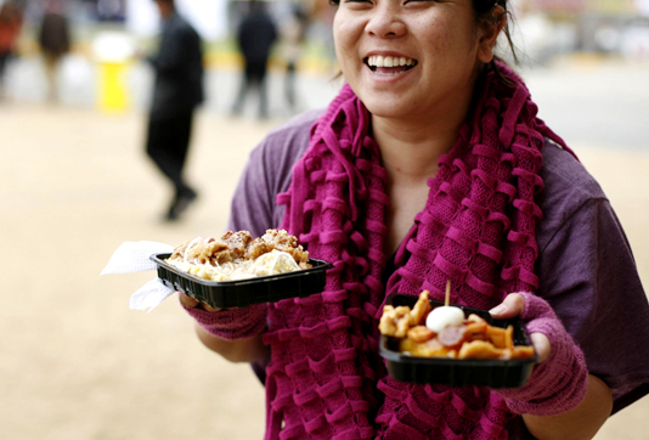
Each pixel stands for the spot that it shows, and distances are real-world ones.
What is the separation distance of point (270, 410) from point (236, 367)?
249 centimetres

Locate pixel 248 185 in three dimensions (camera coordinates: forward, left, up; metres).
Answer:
(2.05, 0.21, 0.09)

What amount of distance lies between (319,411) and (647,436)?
2666 mm

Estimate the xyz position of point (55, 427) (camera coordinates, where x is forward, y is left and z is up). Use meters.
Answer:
(3.65, 1.30, -1.00)

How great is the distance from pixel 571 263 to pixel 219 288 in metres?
0.78

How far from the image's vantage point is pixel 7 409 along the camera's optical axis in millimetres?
3795

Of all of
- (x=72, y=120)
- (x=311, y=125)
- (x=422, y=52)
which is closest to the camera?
(x=422, y=52)

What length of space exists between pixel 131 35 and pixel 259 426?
22586 millimetres

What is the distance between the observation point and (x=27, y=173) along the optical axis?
910 cm

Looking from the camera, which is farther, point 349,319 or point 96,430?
point 96,430

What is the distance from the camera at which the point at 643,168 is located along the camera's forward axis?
999cm

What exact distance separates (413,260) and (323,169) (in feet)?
1.07

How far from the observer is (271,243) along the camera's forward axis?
64.0 inches

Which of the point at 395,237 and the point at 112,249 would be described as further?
the point at 112,249

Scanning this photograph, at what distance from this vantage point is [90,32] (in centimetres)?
2705

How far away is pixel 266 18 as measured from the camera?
13246mm

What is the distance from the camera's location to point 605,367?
1719 millimetres

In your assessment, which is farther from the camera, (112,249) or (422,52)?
(112,249)

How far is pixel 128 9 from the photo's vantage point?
29.1 m

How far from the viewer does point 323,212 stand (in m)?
1.83

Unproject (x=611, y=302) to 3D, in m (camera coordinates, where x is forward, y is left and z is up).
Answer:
(1.71, -0.65, -0.19)

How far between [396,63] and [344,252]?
0.45m

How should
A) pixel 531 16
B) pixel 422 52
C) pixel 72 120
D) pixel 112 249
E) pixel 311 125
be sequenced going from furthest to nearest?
pixel 531 16
pixel 72 120
pixel 112 249
pixel 311 125
pixel 422 52
